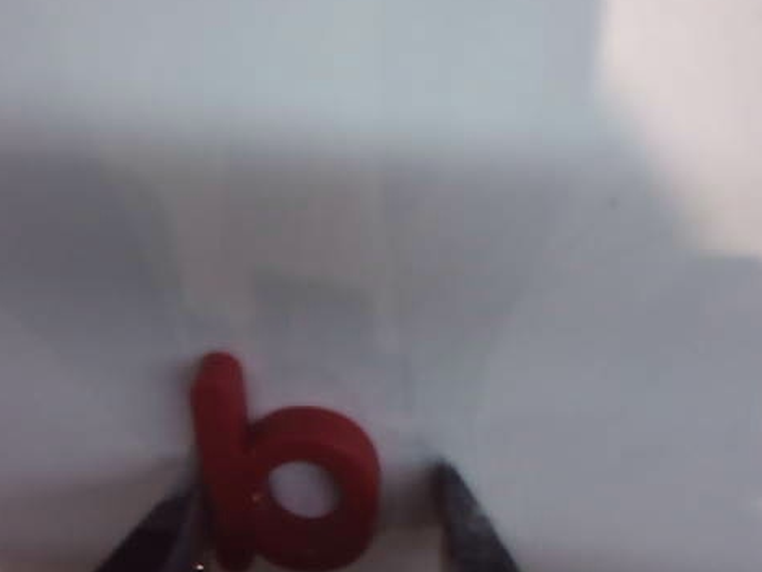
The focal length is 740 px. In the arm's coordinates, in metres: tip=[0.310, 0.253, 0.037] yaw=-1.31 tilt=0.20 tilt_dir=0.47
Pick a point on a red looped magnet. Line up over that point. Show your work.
Red looped magnet: at (279, 476)
Spot straight below the gripper: (326, 483)
Error right in the image ~ -0.006 m
Error up in the image ~ 0.002 m
Image right, in the arm's axes = (cos(yaw), sin(yaw)) = (cos(-1.31), sin(-1.31)) = (0.258, -0.966)
Image up, in the arm's axes = (-sin(yaw), cos(yaw)) = (0.966, 0.258)
Move = error right * image right + error up * image up = -0.006 * (0.258, -0.966) + 0.002 * (0.966, 0.258) = (0.000, 0.006) m
Goal = tip + move = (0.310, 0.253) + (0.000, 0.006) = (0.310, 0.259) m
Distance to move = sqrt(0.000**2 + 0.006**2) = 0.006 m
Lined up before moving (within 0.02 m)? 0.006 < 0.02, so yes
